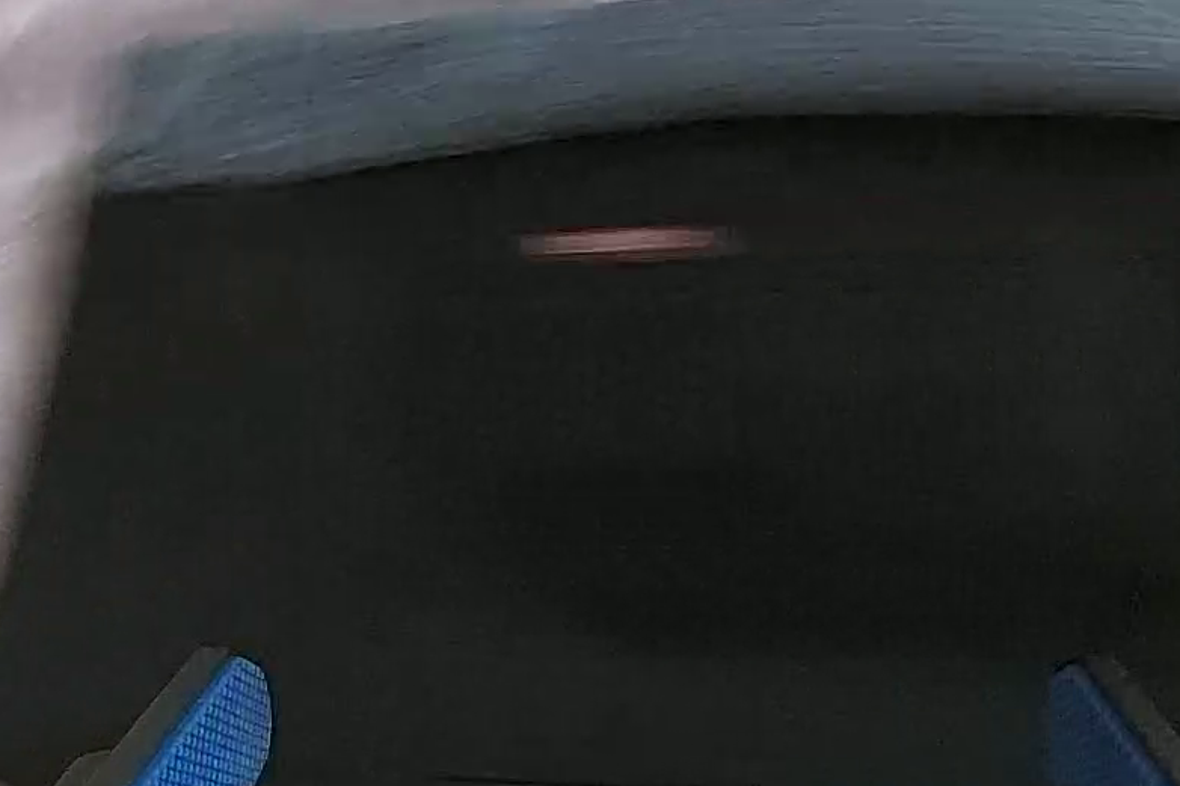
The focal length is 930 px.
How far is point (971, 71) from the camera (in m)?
0.16
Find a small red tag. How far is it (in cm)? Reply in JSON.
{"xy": [625, 242], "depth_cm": 16.3}
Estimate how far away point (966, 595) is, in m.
0.14
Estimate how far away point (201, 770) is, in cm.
8.8
